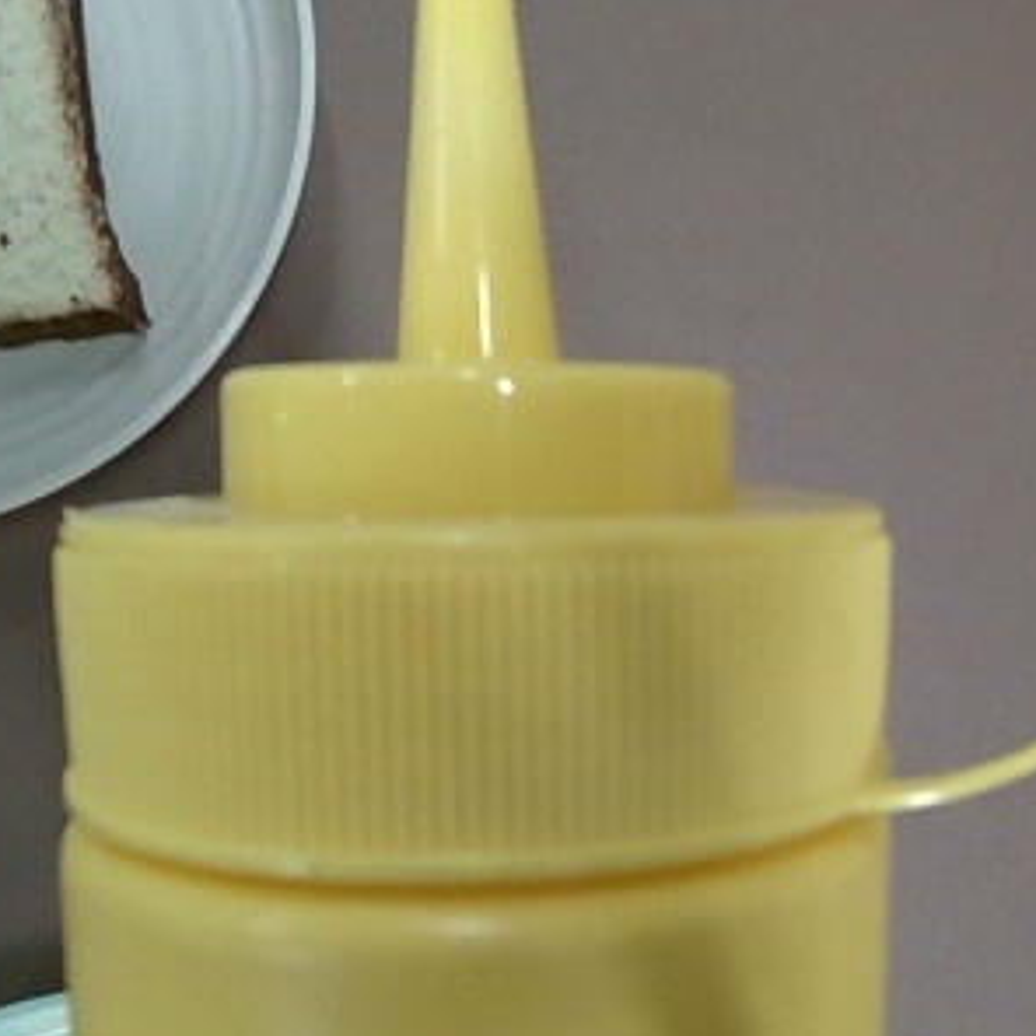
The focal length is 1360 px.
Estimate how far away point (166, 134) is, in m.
0.295
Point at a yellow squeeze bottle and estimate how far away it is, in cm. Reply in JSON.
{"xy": [477, 866], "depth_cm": 7.5}
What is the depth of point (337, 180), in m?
0.310
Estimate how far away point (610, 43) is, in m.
0.317
